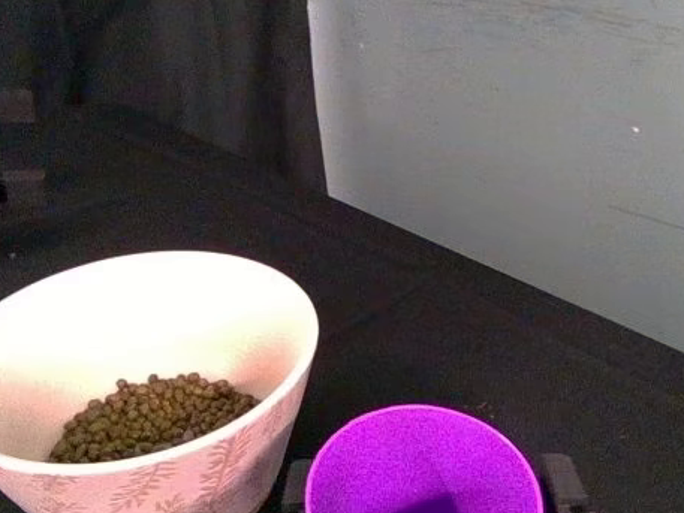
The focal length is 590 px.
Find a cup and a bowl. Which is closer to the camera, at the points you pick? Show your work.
Cup: at (425, 503), depth ~ 16.6 cm
Bowl: at (219, 316), depth ~ 28.4 cm
Comparison: 16.6 < 28.4
Closer: cup
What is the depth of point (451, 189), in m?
0.821
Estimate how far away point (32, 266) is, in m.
0.437
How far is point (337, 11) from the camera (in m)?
0.855
